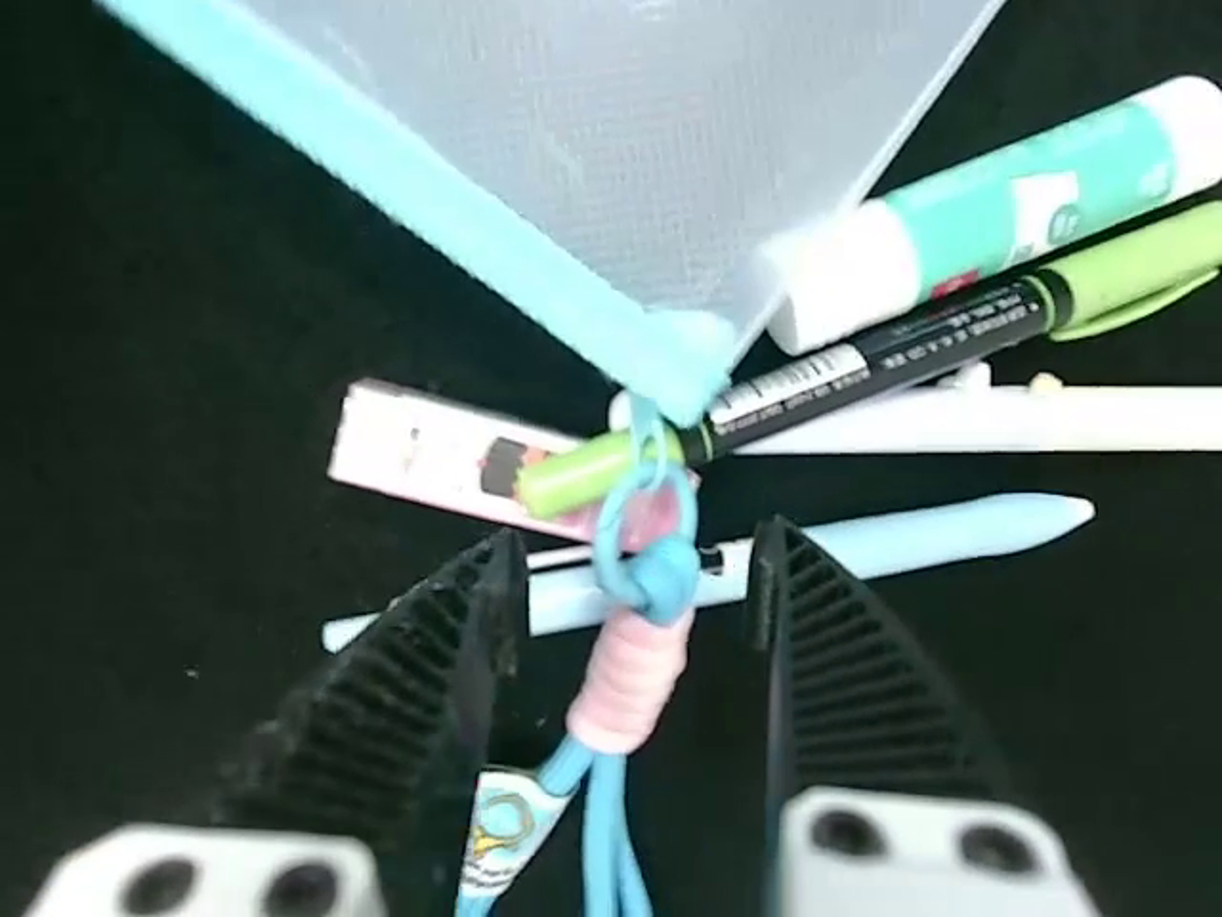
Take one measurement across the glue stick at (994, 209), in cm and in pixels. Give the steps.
Physical span ≈ 2.0 cm
Edges: (974, 159), (1017, 265)
Apparent span = √((1017 − 974)² + (265 − 159)²) = 114 px
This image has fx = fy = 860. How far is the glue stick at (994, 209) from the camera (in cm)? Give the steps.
Distance from the camera = focal length × physical span / apparent span = 860 × 2.0 / 114 = 15.1 cm
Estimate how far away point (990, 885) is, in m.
0.072
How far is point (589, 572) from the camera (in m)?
0.158
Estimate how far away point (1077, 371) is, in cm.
16.9
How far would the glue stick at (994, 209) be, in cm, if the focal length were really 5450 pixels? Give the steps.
Distance from the camera = focal length × physical span / apparent span = 5450 × 2.0 / 114 = 95.6 cm
